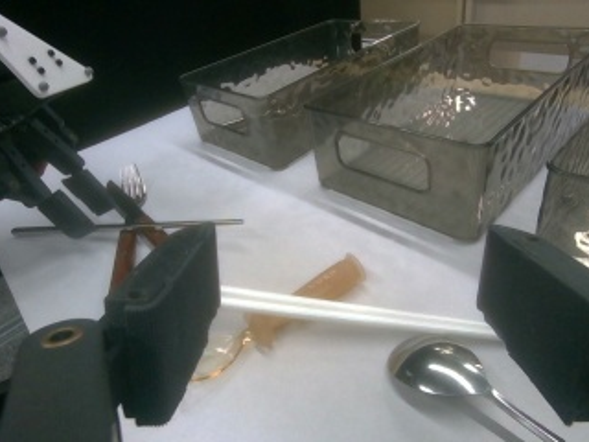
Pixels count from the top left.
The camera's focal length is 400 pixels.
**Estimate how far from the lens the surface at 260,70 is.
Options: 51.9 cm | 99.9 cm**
51.9 cm

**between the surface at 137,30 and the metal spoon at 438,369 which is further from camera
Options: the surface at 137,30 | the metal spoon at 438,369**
the surface at 137,30

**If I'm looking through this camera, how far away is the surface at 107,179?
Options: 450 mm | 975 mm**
450 mm

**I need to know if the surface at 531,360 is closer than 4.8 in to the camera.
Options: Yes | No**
Yes

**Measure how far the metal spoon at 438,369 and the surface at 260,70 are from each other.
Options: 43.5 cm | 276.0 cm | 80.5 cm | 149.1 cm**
43.5 cm

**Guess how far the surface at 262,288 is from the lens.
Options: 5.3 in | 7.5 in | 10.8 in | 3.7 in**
10.8 in

